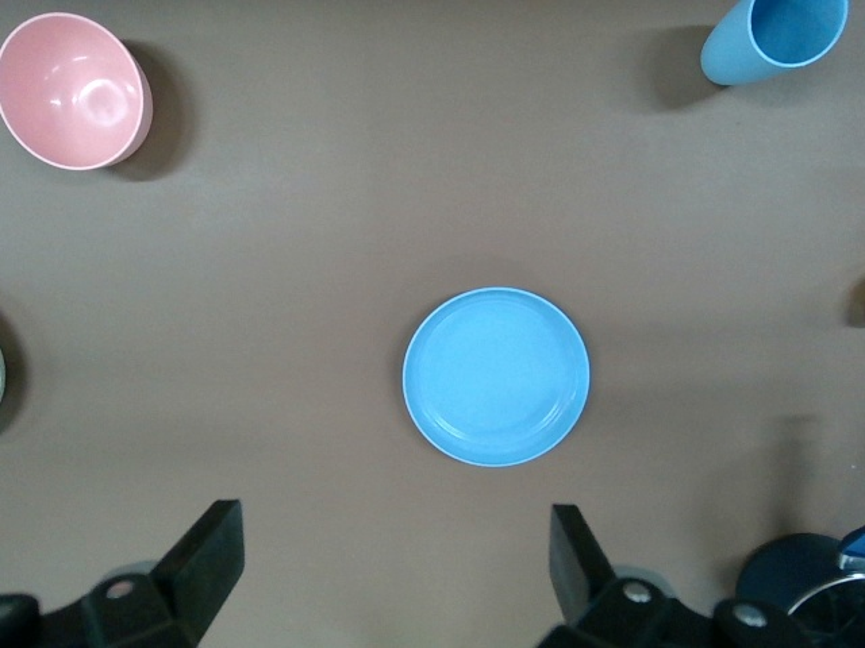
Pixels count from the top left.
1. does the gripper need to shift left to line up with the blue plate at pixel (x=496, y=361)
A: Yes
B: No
B
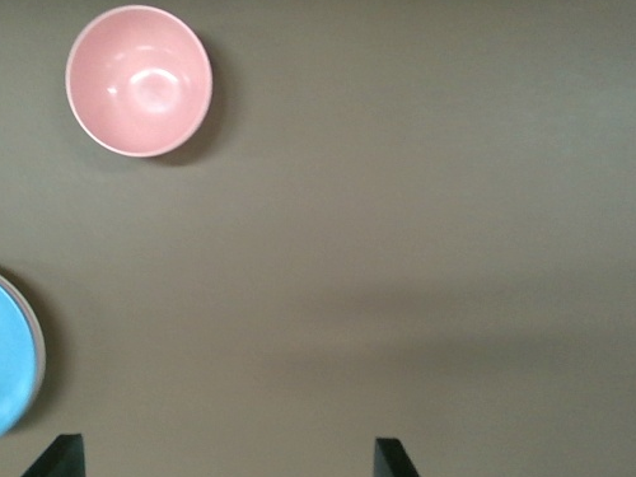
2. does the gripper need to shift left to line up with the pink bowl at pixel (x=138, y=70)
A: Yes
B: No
A
